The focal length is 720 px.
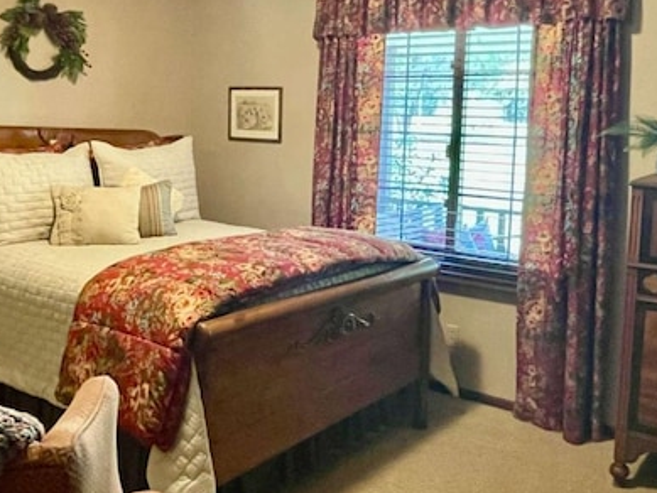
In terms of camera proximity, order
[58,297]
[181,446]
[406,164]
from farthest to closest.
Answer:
1. [406,164]
2. [58,297]
3. [181,446]

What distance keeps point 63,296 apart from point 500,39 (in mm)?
2217

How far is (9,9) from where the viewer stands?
356 centimetres

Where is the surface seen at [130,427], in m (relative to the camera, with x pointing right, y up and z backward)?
(-0.58, -0.53, -2.16)

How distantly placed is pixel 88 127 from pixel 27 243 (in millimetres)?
1163

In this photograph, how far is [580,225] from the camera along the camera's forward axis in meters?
3.05

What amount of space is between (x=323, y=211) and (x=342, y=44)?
90 cm

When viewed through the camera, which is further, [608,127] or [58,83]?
[58,83]

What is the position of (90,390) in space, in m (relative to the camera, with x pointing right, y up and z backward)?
(-0.39, -0.23, -1.20)

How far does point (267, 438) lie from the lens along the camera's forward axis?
2421mm

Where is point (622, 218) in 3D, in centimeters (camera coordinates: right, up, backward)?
(127, 12, -306)

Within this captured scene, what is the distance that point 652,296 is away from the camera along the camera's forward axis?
2.61 m

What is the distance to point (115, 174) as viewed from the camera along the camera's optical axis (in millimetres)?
3469

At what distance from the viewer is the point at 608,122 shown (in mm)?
2973

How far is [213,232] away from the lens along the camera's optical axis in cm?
350

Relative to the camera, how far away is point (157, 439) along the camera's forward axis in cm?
211

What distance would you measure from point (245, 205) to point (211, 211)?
296mm

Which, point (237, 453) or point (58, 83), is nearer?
point (237, 453)

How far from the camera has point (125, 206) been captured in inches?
125

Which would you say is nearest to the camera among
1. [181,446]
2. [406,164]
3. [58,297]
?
[181,446]

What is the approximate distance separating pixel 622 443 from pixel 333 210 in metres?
1.81

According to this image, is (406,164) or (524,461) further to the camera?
(406,164)

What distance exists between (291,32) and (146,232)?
148 cm
